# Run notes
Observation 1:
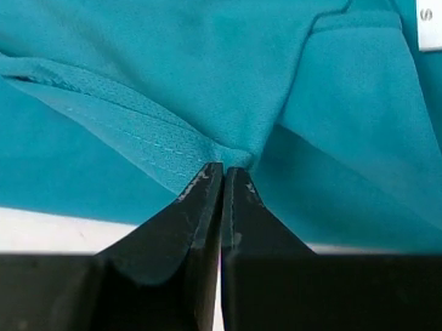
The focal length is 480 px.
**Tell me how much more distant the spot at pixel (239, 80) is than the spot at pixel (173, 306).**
roughly 12.6 centimetres

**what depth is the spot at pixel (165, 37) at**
roughly 20.1 centimetres

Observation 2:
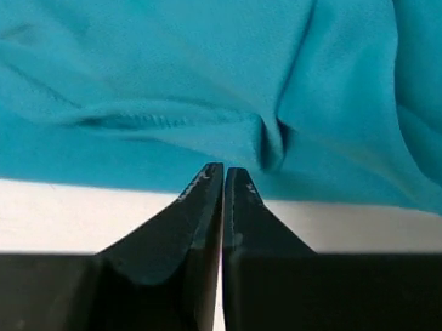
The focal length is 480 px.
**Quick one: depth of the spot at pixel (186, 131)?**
roughly 18.7 centimetres

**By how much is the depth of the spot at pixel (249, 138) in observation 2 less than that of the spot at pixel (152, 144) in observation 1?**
2.8 centimetres

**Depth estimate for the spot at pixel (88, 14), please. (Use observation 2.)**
roughly 19.4 centimetres

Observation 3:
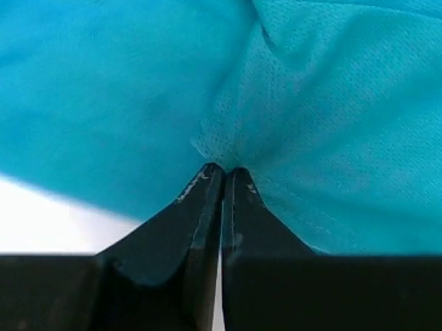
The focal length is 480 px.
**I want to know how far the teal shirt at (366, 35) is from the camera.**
roughly 14.5 centimetres

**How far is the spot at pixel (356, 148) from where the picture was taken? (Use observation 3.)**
roughly 15.9 centimetres

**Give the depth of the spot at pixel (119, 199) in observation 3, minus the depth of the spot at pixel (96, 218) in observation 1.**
-6.2 centimetres

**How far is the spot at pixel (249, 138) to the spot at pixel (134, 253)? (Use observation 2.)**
roughly 9.6 centimetres

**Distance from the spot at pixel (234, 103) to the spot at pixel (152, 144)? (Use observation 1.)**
roughly 3.9 centimetres

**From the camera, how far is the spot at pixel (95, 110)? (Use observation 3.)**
roughly 17.9 centimetres

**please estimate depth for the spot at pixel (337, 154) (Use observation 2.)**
roughly 16.5 centimetres

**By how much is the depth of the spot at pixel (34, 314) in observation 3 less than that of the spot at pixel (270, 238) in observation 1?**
5.7 centimetres

